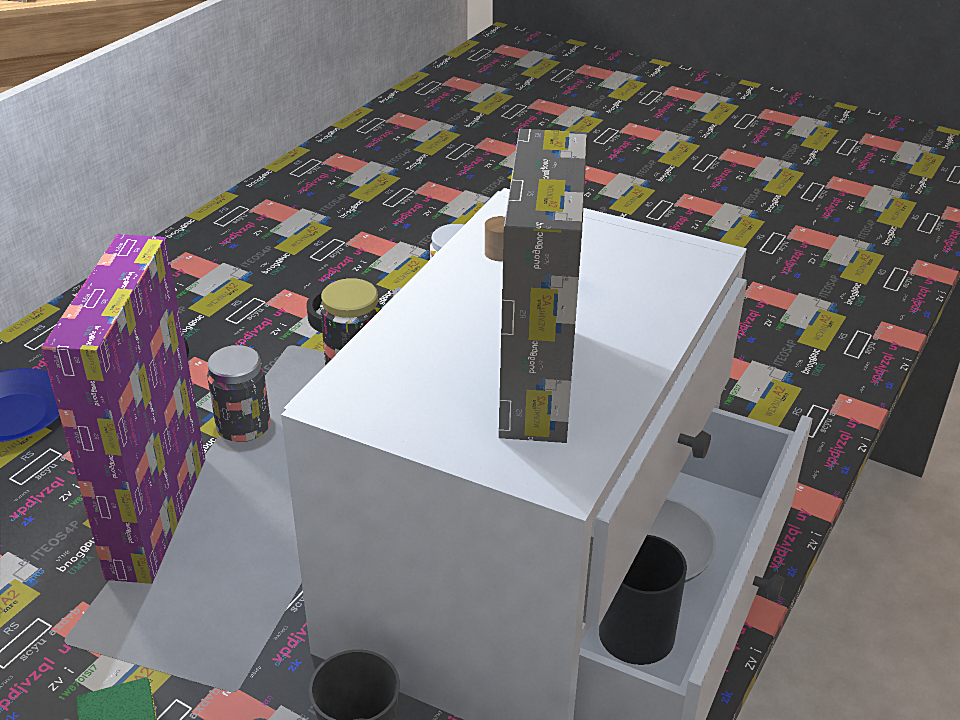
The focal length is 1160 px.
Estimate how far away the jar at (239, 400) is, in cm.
146.5
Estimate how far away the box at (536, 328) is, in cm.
98.4
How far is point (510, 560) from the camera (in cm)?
98.8
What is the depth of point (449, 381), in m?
1.06
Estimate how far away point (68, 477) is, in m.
1.43
